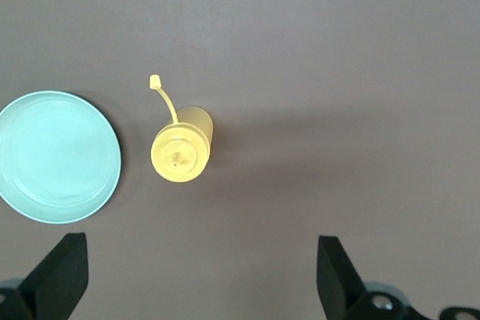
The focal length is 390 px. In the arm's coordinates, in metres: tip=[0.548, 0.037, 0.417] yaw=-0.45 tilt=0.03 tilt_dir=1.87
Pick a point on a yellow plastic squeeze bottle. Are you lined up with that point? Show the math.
Yellow plastic squeeze bottle: at (181, 150)
Where the gripper would land: (227, 116)
Offset right in the image ≈ -0.045 m
Offset up in the image ≈ -0.014 m
Image right, in the arm's axes = (cos(yaw), sin(yaw)) = (cos(-0.45), sin(-0.45)) = (0.900, -0.435)
Image up, in the arm's axes = (-sin(yaw), cos(yaw)) = (0.435, 0.900)
Move = offset right · image right + offset up · image up = -0.045 · (0.900, -0.435) + (-0.014) · (0.435, 0.900) = (-0.047, 0.007) m
Goal = tip + move = (0.548, 0.037) + (-0.047, 0.007) = (0.501, 0.044) m
Distance to move = √((-0.047)² + 0.007²) = 0.048 m
Lined up (within 0.02 m)? 0.048 ≥ 0.02, so no
